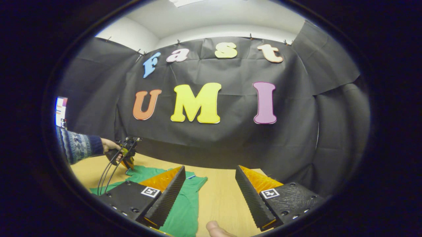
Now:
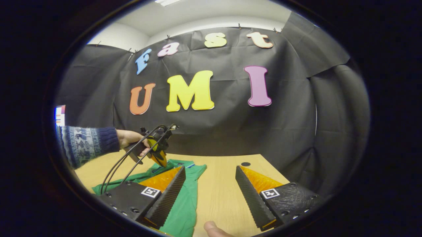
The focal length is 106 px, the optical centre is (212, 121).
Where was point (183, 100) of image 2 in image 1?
[189, 112]
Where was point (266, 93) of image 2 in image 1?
[272, 111]
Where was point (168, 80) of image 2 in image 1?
[175, 88]
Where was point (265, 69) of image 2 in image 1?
[273, 86]
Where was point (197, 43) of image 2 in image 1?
[207, 52]
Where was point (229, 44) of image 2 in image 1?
[239, 56]
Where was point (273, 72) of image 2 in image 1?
[281, 89]
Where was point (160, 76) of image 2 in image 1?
[167, 82]
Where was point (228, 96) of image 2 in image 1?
[235, 112]
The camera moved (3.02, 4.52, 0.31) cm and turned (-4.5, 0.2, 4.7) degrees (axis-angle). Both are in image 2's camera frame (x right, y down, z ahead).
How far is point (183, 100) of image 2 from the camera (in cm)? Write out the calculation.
Match in image 1: (189, 112)
Lens distortion: small
With the camera's turn undone = (189, 112) rotated by (4.5, -0.2, -4.7) degrees = (187, 105)
Disparity in y = 105 - 100 = 5 px, too small to triangulate
Depth ~ 69.3 cm
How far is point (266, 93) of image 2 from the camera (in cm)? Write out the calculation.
Match in image 1: (272, 111)
Lens distortion: too large to triangulate
Depth ~ 57.9 cm
